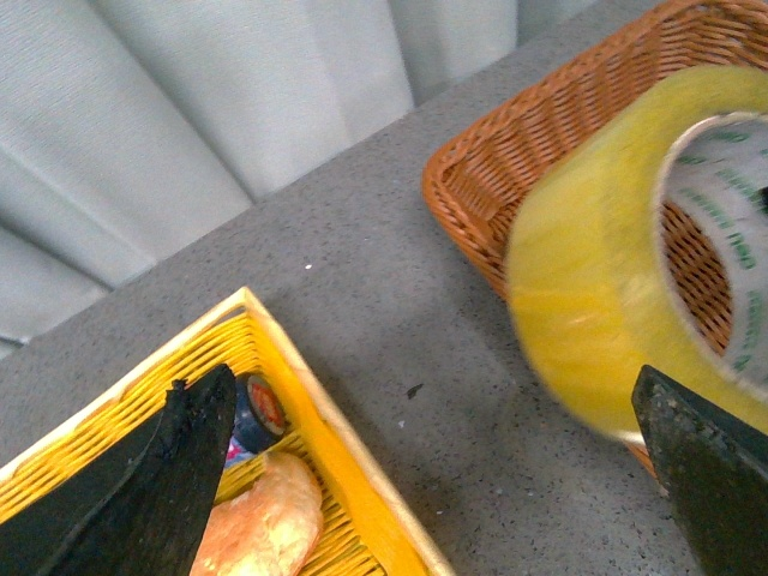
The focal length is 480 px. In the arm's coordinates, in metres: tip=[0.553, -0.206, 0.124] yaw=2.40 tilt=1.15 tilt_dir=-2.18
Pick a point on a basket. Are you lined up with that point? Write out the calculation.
Basket: at (528, 157)
Where the gripper would land if lowered vertically: (496, 533)
Error right in the image ~ 0.055 m
Error up in the image ~ 0.226 m
Image right, in the arm's axes = (cos(yaw), sin(yaw)) = (cos(2.40), sin(2.40)) = (-0.737, 0.675)
Image up, in the arm's axes = (-sin(yaw), cos(yaw)) = (-0.675, -0.737)
Move = error right * image right + error up * image up = 0.055 * (-0.737, 0.675) + 0.226 * (-0.675, -0.737) = (-0.193, -0.129) m
Goal = tip + move = (0.553, -0.206) + (-0.193, -0.129) = (0.360, -0.335) m
Length of the move = sqrt((-0.193)**2 + (-0.129)**2) = 0.232 m
Lined up (within 0.02 m)? 0.232 >= 0.02, so no
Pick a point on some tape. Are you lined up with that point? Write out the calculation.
Tape: at (600, 312)
Where the gripper would land if lowered vertically: (496, 533)
Error right in the image ~ 0.049 m
Error up in the image ~ 0.042 m
Image right, in the arm's axes = (cos(yaw), sin(yaw)) = (cos(2.40), sin(2.40)) = (-0.737, 0.675)
Image up, in the arm's axes = (-sin(yaw), cos(yaw)) = (-0.675, -0.737)
Move = error right * image right + error up * image up = 0.049 * (-0.737, 0.675) + 0.042 * (-0.675, -0.737) = (-0.064, 0.002) m
Goal = tip + move = (0.553, -0.206) + (-0.064, 0.002) = (0.489, -0.204) m
Length of the move = sqrt((-0.064)**2 + 0.002**2) = 0.064 m
Lined up (within 0.02 m)? 0.064 >= 0.02, so no
